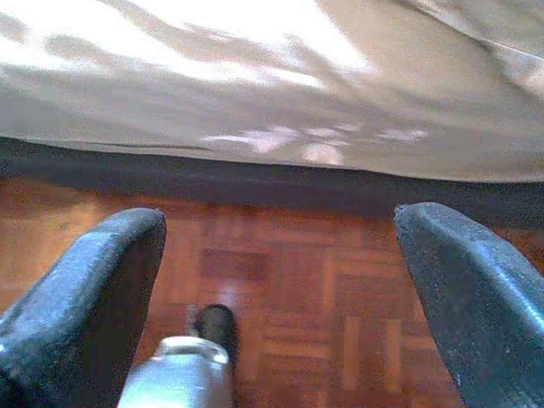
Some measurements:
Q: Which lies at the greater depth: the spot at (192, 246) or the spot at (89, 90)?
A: The spot at (192, 246).
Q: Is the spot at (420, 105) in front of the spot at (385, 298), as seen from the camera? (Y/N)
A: Y.
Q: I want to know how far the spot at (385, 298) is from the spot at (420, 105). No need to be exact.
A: Around 49 cm.
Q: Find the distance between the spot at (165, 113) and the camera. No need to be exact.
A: Around 36 cm.
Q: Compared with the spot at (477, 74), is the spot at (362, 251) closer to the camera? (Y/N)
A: N.
